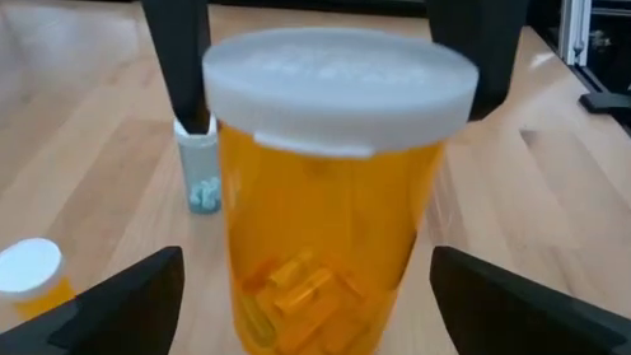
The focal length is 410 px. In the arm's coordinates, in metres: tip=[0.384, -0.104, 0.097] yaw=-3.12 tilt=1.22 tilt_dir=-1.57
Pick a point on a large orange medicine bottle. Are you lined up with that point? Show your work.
Large orange medicine bottle: pixel (328, 206)
Spot straight below the gripper: below the picture
Offset right in the picture: about -0.004 m
Offset up in the picture: about -0.027 m (measured parallel to the ground, though from here the point appears above the landing spot)
Picture right, in the arm's axes = (cos(yaw), sin(yaw)) = (cos(-3.12), sin(-3.12)) = (-1.000, -0.022)
Picture up, in the arm's axes = (-sin(yaw), cos(yaw)) = (0.022, -1.000)
Move = offset right * picture right + offset up * picture up = -0.004 * (-1.000, -0.022) + (-0.027) * (0.022, -1.000) = (0.003, 0.027) m
Goal = tip + move = (0.384, -0.104) + (0.003, 0.027) = (0.387, -0.077) m
Distance to move = sqrt(0.003^2 + 0.027^2) = 0.027 m
Lined up (within 0.02 m)? 0.027 >= 0.02, so no
